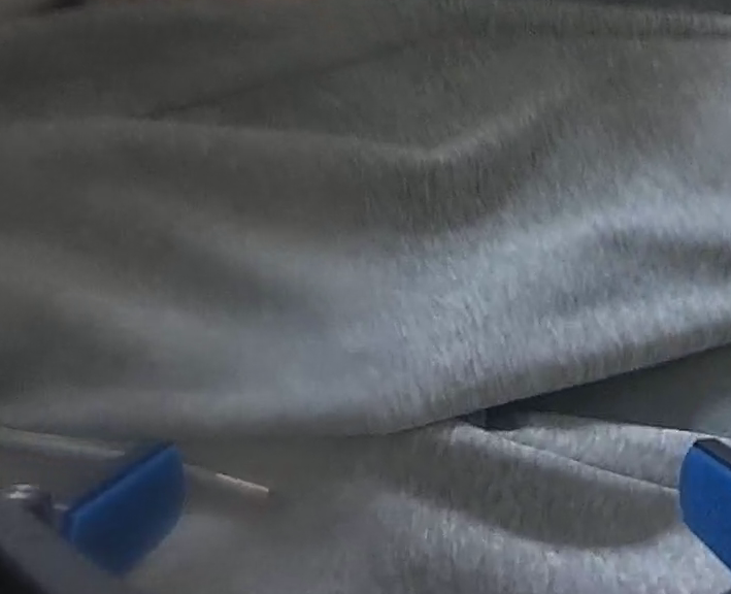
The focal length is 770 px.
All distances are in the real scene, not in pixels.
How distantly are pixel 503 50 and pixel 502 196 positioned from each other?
0.11 m

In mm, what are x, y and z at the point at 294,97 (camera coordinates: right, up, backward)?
(-35, 95, -355)

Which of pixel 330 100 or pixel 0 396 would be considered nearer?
pixel 0 396

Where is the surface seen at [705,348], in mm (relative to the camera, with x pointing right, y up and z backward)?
(142, -23, -297)

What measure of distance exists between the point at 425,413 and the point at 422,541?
1.79 inches

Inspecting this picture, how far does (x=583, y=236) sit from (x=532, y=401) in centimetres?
8.0

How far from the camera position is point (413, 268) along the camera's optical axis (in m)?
0.31

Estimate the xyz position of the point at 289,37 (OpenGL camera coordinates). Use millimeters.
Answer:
(-38, 125, -353)

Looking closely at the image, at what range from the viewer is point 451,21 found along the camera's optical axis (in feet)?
1.24

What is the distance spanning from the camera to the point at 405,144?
0.34 metres

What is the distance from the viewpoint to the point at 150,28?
335 millimetres

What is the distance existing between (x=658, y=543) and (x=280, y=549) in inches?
5.29

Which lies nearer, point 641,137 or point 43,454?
point 43,454

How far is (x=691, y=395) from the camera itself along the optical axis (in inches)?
11.45

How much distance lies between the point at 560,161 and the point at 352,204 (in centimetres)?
10.5

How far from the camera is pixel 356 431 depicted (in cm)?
26.5

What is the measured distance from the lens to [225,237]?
0.999 ft

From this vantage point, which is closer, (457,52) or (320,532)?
(320,532)

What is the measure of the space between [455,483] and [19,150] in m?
0.23

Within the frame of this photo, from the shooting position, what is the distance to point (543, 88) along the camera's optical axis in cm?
37.7

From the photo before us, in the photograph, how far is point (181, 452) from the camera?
26.7 centimetres
